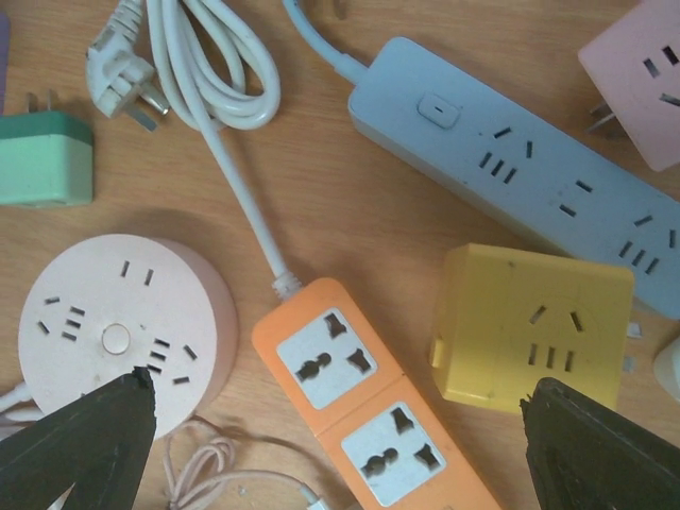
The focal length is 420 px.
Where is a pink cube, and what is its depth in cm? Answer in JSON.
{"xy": [643, 74], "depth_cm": 15.7}
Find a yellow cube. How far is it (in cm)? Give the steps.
Pixel: (531, 324)
Edge pixels: (516, 413), (543, 255)
Apparent span = √((543 - 516)² + (413 - 255)²) = 160 px
True span ≈ 5.7 cm
Depth = focal length × true span / apparent span = 420 × 5.7 / 160 = 15.0 cm
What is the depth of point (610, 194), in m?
0.178
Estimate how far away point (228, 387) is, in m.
0.217
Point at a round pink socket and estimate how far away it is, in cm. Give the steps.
Pixel: (117, 329)
Edge pixels: (24, 307), (234, 355)
Apparent span = √((234 - 24)² + (355 - 307)²) = 215 px
True span ≈ 10.3 cm
Depth = focal length × true span / apparent span = 420 × 10.3 / 215 = 20.1 cm
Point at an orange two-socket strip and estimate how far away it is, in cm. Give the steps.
Pixel: (367, 409)
Edge pixels: (326, 452), (416, 389)
Apparent span = √((416 - 326)² + (452 - 389)²) = 110 px
True span ≈ 4.8 cm
Depth = focal length × true span / apparent span = 420 × 4.8 / 110 = 18.3 cm
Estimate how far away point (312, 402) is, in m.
0.182
